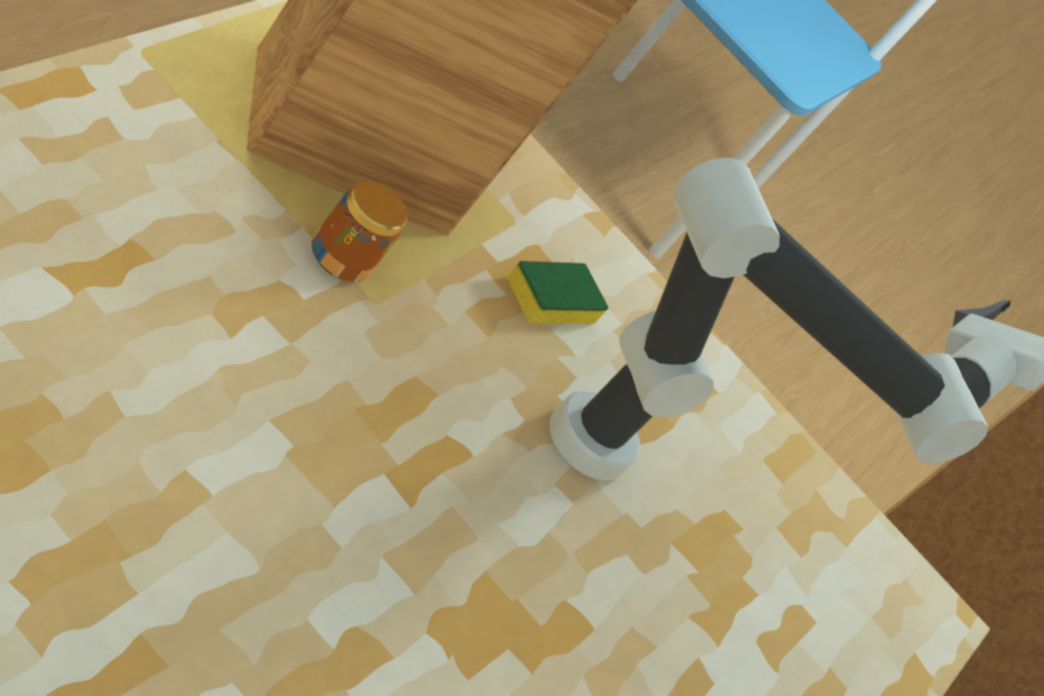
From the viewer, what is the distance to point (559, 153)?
3664 millimetres

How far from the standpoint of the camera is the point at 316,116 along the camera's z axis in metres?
2.04

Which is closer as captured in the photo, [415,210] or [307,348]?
[307,348]

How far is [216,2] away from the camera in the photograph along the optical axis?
10.956ft

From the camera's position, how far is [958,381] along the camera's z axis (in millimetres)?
1920

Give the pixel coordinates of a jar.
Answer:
[360,231]

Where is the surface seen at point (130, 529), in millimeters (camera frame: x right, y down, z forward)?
(-355, 165, 1651)

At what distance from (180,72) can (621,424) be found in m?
0.65

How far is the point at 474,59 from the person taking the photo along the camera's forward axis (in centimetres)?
198.7

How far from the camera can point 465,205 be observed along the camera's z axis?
7.028ft

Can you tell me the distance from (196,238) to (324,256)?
0.15m

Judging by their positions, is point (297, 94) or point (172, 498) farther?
point (297, 94)

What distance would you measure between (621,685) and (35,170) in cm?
80.2

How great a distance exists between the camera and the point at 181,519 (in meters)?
1.69

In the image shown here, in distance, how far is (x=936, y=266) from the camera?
4.26 meters

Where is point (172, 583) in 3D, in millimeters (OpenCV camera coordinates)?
(-315, 213, 1639)

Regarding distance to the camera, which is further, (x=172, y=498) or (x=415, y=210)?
(x=415, y=210)

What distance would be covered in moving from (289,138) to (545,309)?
0.36 metres
